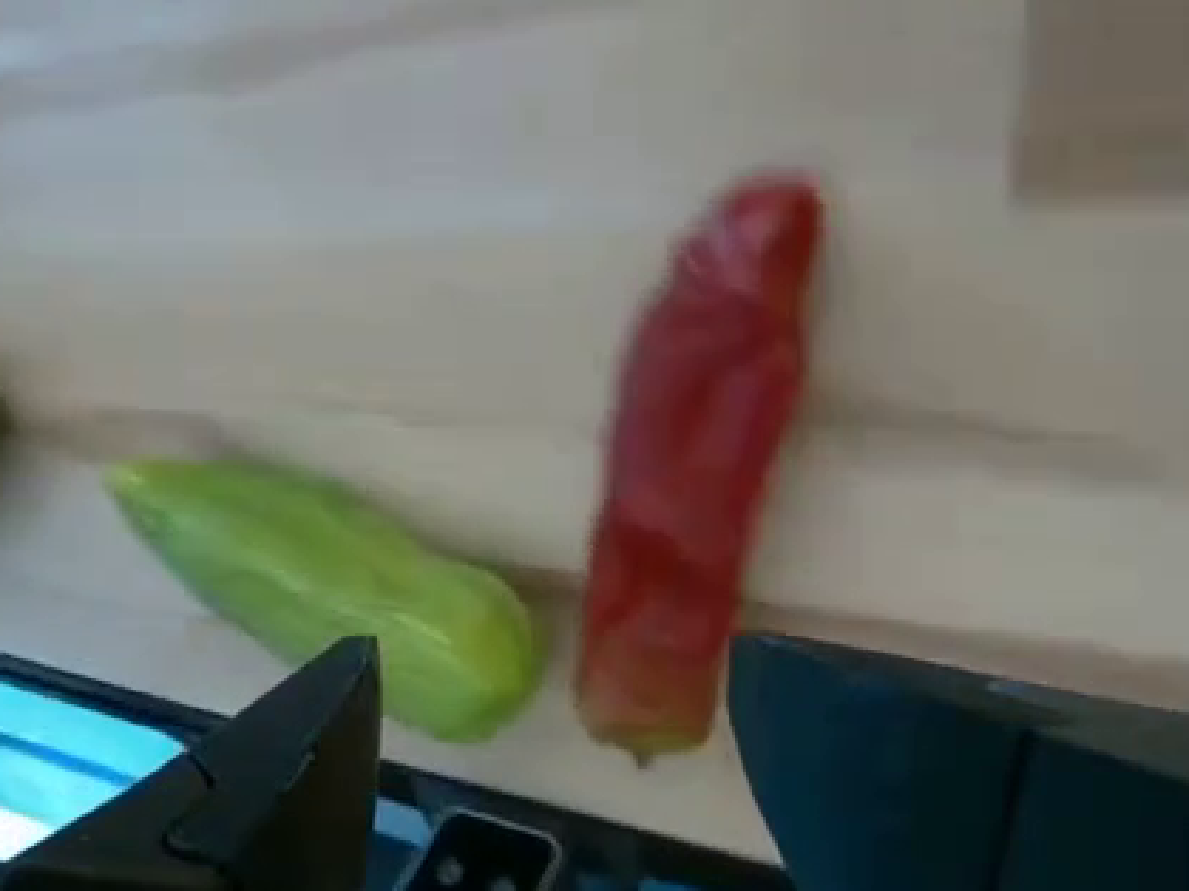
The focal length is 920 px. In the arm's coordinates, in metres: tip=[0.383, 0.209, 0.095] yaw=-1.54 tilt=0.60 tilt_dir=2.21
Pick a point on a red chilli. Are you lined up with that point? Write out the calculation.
Red chilli: at (702, 466)
Going straight down, the gripper lands at: (738, 394)
Gap right in the image ≈ -0.003 m
Gap up in the image ≈ -0.015 m
Image right, in the arm's axes = (cos(yaw), sin(yaw)) = (cos(-1.54), sin(-1.54)) = (0.031, -1.000)
Image up, in the arm's axes = (-sin(yaw), cos(yaw)) = (1.000, 0.031)
Move = gap right × image right + gap up × image up = -0.003 × (0.031, -1.000) + (-0.015) × (1.000, 0.031) = (-0.015, 0.003) m
Goal = tip + move = (0.383, 0.209) + (-0.015, 0.003) = (0.368, 0.212) m
Length of the move = √((-0.015)² + 0.003²) = 0.015 m
Lined up (within 0.02 m)? 0.015 < 0.02, so yes
